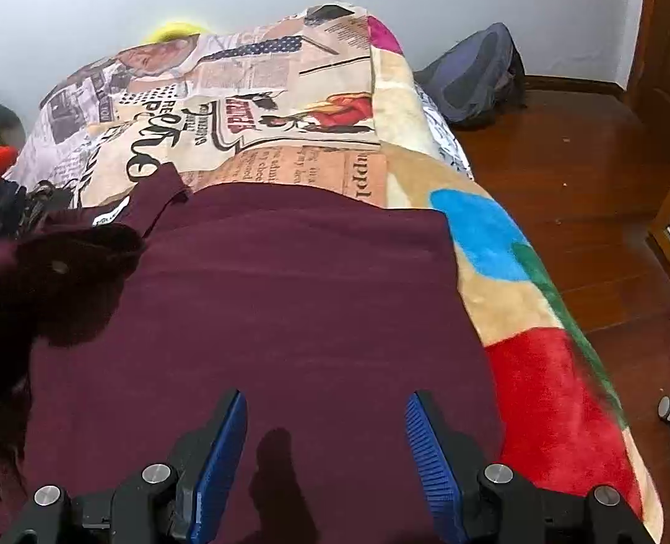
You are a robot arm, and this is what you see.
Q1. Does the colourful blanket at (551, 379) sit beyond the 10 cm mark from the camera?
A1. Yes

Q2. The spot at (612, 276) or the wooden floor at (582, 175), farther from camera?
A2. wooden floor at (582, 175)

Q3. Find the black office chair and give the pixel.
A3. Black office chair not found

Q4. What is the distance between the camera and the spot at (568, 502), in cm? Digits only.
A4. 6.1

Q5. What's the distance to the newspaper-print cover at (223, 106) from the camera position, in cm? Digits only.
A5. 53.4

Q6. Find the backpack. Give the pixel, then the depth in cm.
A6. (477, 72), 116.5 cm

